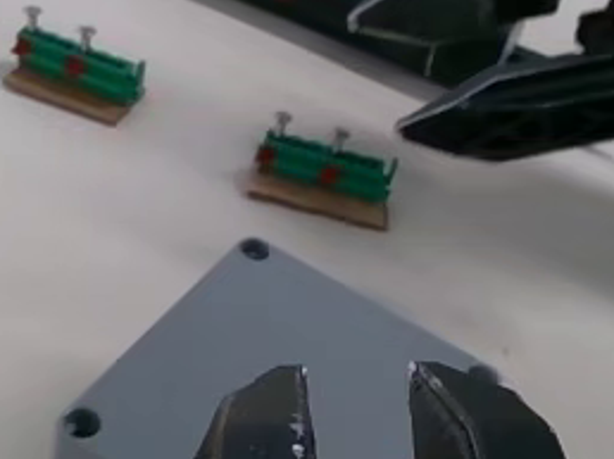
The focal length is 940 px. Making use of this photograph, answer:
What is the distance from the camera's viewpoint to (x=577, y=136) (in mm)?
279

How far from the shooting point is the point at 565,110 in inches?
10.69

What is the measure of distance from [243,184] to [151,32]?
0.095 m

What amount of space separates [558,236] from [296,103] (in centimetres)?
11.2

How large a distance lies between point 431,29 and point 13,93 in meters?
0.150

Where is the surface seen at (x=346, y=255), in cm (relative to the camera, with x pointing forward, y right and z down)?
(31.7, 1.3, 0.9)

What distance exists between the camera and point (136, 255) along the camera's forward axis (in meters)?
0.293

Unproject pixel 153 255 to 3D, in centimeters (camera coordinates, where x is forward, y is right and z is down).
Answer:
(29.5, -4.8, 0.8)

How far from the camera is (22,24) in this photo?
14.55 inches

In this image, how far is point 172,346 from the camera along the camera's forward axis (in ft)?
0.649

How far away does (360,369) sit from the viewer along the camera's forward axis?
206 mm

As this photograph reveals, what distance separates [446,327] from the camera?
0.995 feet

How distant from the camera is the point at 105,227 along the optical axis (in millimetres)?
299

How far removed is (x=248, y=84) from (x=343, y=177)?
0.230 ft

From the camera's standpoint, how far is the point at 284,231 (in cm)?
31.7

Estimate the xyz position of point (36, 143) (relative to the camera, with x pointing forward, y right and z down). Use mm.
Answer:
(321, -91, -29)

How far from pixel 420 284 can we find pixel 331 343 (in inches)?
4.32
